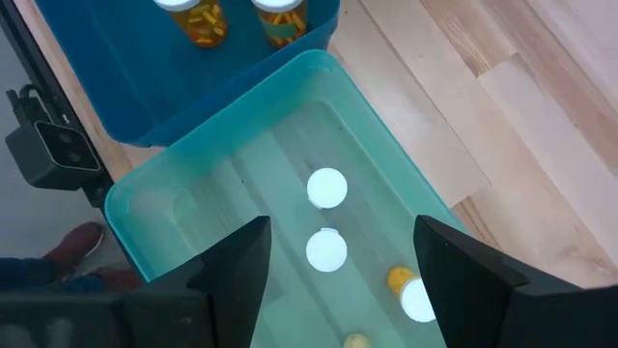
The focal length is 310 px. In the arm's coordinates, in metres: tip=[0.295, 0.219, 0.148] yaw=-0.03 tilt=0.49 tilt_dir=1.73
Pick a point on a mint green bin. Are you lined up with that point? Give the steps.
Mint green bin: at (301, 126)
Going straight down, the gripper lands at: (342, 219)
Offset right in the image: about -0.034 m
Offset up in the image: about 0.081 m
Image right, in the arm's axes = (cos(yaw), sin(yaw)) = (cos(-0.03), sin(-0.03)) = (1.000, -0.030)
Image up, in the arm's axes = (-sin(yaw), cos(yaw)) = (0.030, 1.000)
Move = offset right * image right + offset up * image up = -0.034 * (1.000, -0.030) + 0.081 * (0.030, 1.000) = (-0.032, 0.082) m
Target = tip + move = (0.295, 0.219) + (-0.032, 0.082) = (0.263, 0.301) m
Length of the move = sqrt((-0.032)^2 + 0.082^2) = 0.088 m
Lined up (within 0.02 m)? 0.088 >= 0.02, so no
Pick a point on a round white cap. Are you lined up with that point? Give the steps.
Round white cap: at (326, 185)
Going straight down, the gripper lands at: (342, 219)
Offset right in the image: about -0.010 m
Offset up in the image: about 0.024 m
Image right, in the arm's axes = (cos(yaw), sin(yaw)) = (cos(-0.03), sin(-0.03)) = (1.000, -0.030)
Image up, in the arm's axes = (-sin(yaw), cos(yaw)) = (0.030, 1.000)
Move = offset right * image right + offset up * image up = -0.010 * (1.000, -0.030) + 0.024 * (0.030, 1.000) = (-0.009, 0.024) m
Target = tip + move = (0.295, 0.219) + (-0.009, 0.024) = (0.286, 0.243) m
Length of the move = sqrt((-0.009)^2 + 0.024^2) = 0.026 m
Lined up (within 0.02 m)? 0.026 >= 0.02, so no
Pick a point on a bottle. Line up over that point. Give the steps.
Bottle: at (291, 17)
Going straight down, the gripper lands at: (342, 219)
Offset right in the image: about -0.037 m
Offset up in the image: about 0.150 m
Image right, in the arm's axes = (cos(yaw), sin(yaw)) = (cos(-0.03), sin(-0.03)) = (1.000, -0.030)
Image up, in the arm's axes = (-sin(yaw), cos(yaw)) = (0.030, 1.000)
Move = offset right * image right + offset up * image up = -0.037 * (1.000, -0.030) + 0.150 * (0.030, 1.000) = (-0.033, 0.151) m
Target = tip + move = (0.295, 0.219) + (-0.033, 0.151) = (0.262, 0.370) m
Length of the move = sqrt((-0.033)^2 + 0.151^2) = 0.155 m
Lined up to begin with (within 0.02 m)? 0.155 >= 0.02, so no
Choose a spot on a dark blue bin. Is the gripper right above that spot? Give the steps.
Dark blue bin: at (159, 83)
Going straight down, the gripper lands at: (342, 219)
Offset right in the image: about -0.166 m
Offset up in the image: about 0.122 m
Image right, in the arm's axes = (cos(yaw), sin(yaw)) = (cos(-0.03), sin(-0.03)) = (1.000, -0.030)
Image up, in the arm's axes = (-sin(yaw), cos(yaw)) = (0.030, 1.000)
Move = offset right * image right + offset up * image up = -0.166 * (1.000, -0.030) + 0.122 * (0.030, 1.000) = (-0.162, 0.127) m
Target = tip + move = (0.295, 0.219) + (-0.162, 0.127) = (0.133, 0.346) m
Length of the move = sqrt((-0.162)^2 + 0.127^2) = 0.206 m
Lined up (within 0.02 m)? 0.206 >= 0.02, so no
